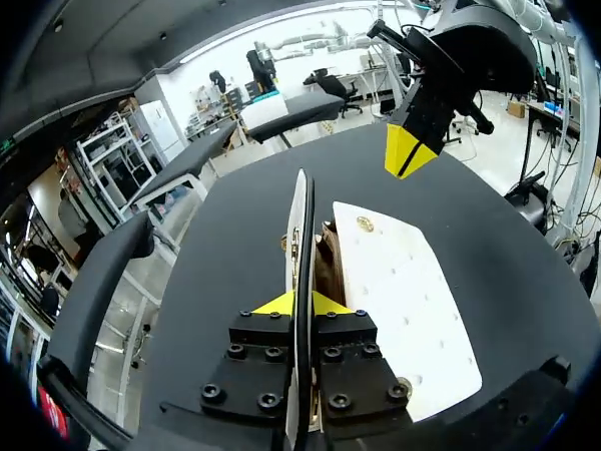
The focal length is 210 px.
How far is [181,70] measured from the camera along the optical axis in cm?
384.3

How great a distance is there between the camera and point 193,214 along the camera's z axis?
2.329 meters

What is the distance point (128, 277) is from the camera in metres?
1.136

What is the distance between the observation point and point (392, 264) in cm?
16.5

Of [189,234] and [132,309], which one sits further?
[132,309]

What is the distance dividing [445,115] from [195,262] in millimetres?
487

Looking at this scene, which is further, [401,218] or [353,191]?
[353,191]

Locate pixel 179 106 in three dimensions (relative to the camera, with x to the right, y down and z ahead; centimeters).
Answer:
(-318.8, -308.3, 426.6)

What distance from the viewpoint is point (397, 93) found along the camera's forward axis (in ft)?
5.420

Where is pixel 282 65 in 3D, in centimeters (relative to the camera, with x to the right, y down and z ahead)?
(-42.2, -374.0, 393.8)

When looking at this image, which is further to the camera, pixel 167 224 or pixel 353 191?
pixel 167 224

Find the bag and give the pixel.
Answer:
(408, 301)

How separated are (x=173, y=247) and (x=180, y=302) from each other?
88.4 cm

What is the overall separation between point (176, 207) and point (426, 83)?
3623 mm

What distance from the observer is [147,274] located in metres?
1.866

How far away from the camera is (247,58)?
329.2cm

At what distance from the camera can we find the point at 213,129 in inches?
175.88

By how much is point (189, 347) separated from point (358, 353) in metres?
0.307
